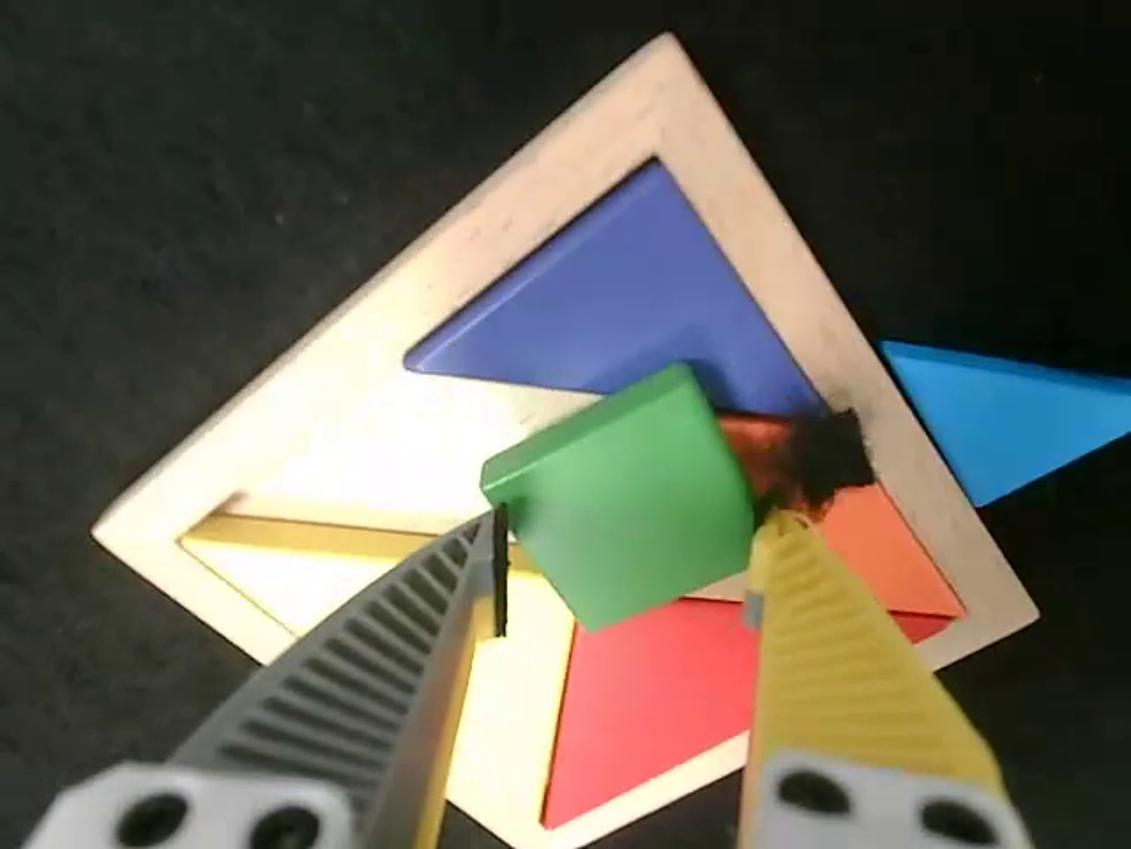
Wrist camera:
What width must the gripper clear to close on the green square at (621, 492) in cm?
3.4 cm
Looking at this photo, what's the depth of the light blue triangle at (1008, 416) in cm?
12.3 cm
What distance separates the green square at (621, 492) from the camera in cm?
11.9 cm
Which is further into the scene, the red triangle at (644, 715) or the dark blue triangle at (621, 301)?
the red triangle
